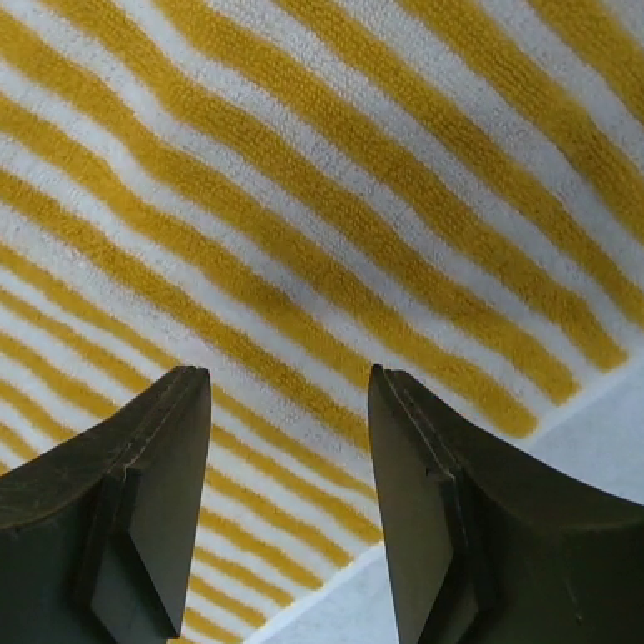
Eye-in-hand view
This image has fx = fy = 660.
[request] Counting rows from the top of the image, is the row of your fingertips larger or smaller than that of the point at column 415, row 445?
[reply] Smaller.
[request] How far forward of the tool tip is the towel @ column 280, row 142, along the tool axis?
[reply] Approx. 3.9 cm.
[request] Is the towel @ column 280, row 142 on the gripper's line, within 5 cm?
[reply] Yes
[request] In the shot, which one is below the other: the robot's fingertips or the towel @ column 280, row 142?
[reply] The robot's fingertips.
